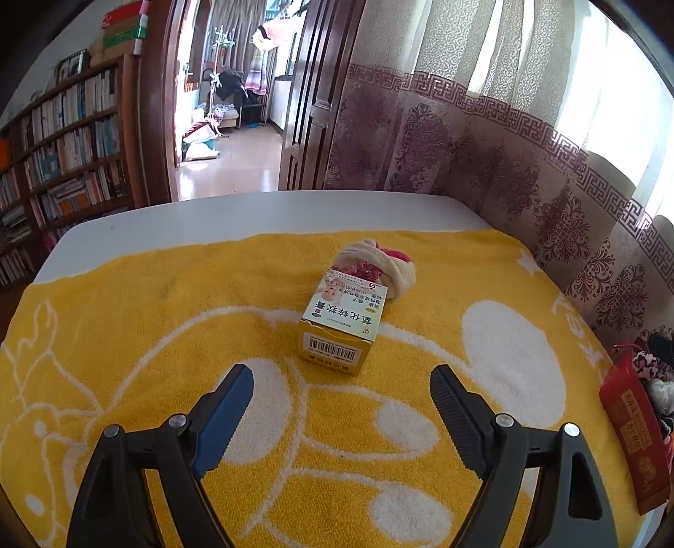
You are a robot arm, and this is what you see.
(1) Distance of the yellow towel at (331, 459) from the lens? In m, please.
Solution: From the lens, the yellow towel at (331, 459) is about 0.129 metres away.
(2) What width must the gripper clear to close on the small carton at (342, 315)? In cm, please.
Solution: Width-wise, the small carton at (342, 315) comes in at 4.3 centimetres.
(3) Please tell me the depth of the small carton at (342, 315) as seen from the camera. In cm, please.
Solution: In camera coordinates, the small carton at (342, 315) has a depth of 15.1 centimetres.
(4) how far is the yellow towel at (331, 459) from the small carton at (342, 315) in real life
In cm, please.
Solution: Measured in 3D, the distance from the small carton at (342, 315) to the yellow towel at (331, 459) is 8.7 centimetres.
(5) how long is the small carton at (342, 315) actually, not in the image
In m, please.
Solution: From one end to the other, the small carton at (342, 315) is roughly 0.062 metres.
